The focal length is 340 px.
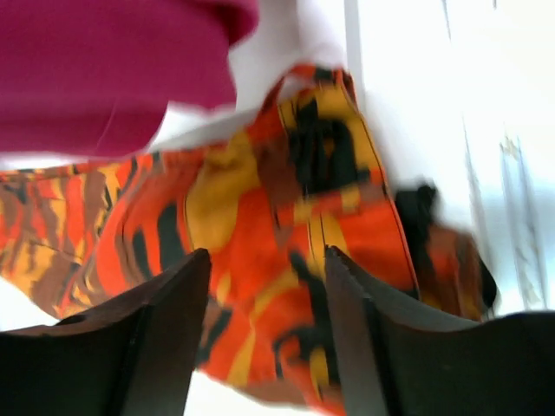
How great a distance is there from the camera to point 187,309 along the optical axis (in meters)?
0.11

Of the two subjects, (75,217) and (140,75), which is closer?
(140,75)

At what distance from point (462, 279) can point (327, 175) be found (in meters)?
0.08

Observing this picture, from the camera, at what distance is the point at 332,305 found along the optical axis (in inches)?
5.19

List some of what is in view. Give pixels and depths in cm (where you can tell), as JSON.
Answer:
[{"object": "magenta cloth", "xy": [105, 70]}, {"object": "blurred trousers", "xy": [261, 199], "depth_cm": 18.9}]

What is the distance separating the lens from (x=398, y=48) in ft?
0.60

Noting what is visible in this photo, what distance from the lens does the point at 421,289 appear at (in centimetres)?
16.8

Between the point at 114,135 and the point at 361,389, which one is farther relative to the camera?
the point at 114,135

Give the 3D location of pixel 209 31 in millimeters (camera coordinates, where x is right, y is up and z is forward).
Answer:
(-26, 66, 126)

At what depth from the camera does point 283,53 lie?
0.23m

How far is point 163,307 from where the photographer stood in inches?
3.53

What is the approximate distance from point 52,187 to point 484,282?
1.663 ft

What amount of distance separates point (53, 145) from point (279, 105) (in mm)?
114

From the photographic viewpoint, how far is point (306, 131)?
177 mm

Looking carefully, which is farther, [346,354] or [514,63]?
[514,63]

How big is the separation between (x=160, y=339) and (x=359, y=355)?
0.05 meters

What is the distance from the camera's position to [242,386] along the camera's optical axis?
24.8 cm

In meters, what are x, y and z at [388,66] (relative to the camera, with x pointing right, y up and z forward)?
(0.060, 0.079, 0.186)
